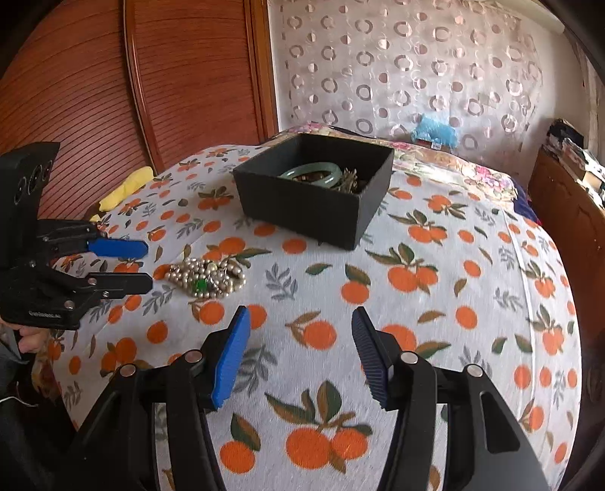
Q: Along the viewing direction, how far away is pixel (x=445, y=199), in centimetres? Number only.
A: 25.3
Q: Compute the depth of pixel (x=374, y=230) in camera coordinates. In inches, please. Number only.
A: 8.6
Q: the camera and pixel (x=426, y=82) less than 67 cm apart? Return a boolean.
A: false
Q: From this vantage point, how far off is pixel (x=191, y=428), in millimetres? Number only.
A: 44
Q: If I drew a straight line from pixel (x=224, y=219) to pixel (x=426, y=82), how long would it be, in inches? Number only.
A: 78.0
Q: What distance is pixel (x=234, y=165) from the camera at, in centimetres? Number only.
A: 36.0
